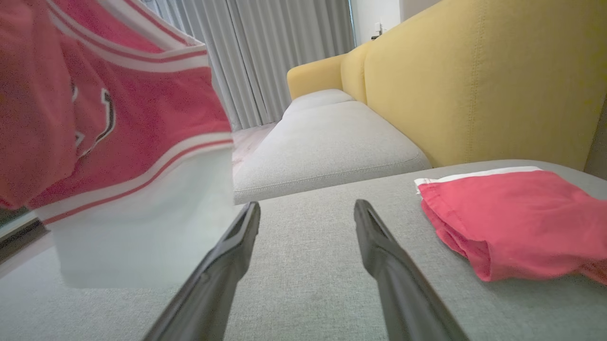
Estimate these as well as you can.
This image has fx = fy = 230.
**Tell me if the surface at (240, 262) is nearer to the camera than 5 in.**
Yes

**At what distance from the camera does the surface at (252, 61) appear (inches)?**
130.2 in

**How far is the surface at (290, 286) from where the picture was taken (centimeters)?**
22.8 cm

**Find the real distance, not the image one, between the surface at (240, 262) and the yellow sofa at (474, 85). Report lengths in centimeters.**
57.6 cm

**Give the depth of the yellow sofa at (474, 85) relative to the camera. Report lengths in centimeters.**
46.0 cm

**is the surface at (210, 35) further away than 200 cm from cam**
Yes

